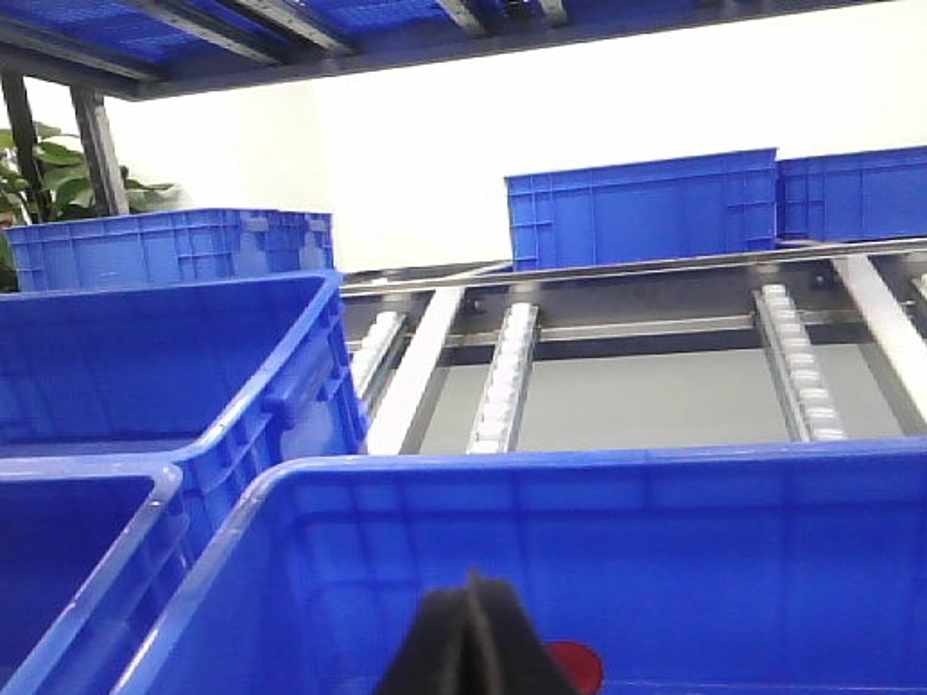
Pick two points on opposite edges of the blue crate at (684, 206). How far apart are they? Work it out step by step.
Physical size ≈ 39.7 cm
Edges: (512, 224), (774, 198)
Apparent size = √((774 - 512)² + (224 - 198)²) = 263 px
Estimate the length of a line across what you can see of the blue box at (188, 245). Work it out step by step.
Physical size ≈ 65.4 cm
Edges: (16, 263), (330, 231)
Apparent size = √((330 - 16)² + (263 - 231)²) = 316 px
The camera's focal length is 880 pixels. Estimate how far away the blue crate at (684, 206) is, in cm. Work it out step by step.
Distance = focal length × physical size / apparent size = 880 × 39.7 / 263 = 132.8 cm
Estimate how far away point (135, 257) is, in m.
1.559
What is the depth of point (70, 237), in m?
1.548
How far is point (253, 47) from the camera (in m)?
1.769
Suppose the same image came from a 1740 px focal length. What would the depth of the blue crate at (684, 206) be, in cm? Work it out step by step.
Distance = focal length × physical size / apparent size = 1740 × 39.7 / 263 = 262.7 cm
